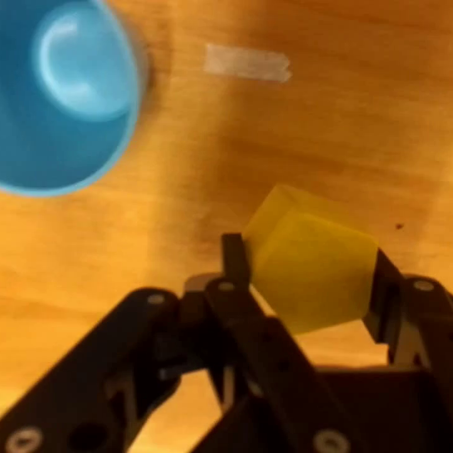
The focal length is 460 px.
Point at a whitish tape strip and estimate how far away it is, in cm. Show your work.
Position in the image: (247, 63)
Endpoints: (205, 58), (288, 68)
Size in pixels = √((288 − 205)² + (68 − 58)²) = 84 px
Actual size ≈ 4.1 cm
Distance = focal length × actual size / size in pixels = 460 × 4.1 / 84 = 22.5 cm
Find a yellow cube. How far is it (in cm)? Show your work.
Position in the image: (319, 270)
Endpoints: (248, 223), (367, 312)
Size in pixels = √((367 − 248)² + (312 − 223)²) = 149 px
Actual size ≈ 4.8 cm
Distance = focal length × actual size / size in pixels = 460 × 4.8 / 149 = 14.8 cm
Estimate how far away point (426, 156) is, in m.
0.240
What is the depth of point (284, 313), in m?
0.145
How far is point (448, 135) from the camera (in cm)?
23.5
